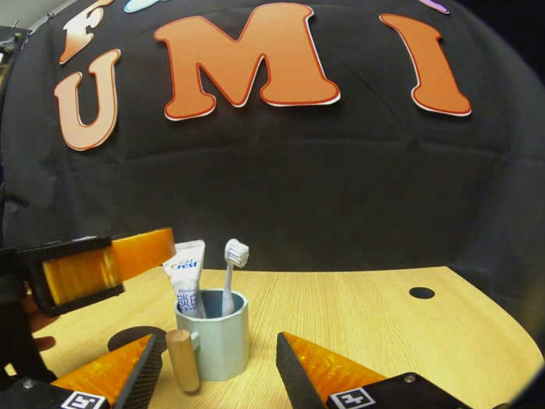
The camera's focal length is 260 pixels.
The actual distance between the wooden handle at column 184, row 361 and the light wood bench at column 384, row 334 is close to 26.3 cm.
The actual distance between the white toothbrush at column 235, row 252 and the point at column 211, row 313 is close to 13.4 cm.
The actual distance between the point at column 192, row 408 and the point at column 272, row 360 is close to 11.6 cm.
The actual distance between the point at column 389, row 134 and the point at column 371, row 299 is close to 34.2 cm.
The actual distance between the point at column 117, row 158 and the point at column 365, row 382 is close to 62.0 cm.
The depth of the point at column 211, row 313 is 25.8 cm.
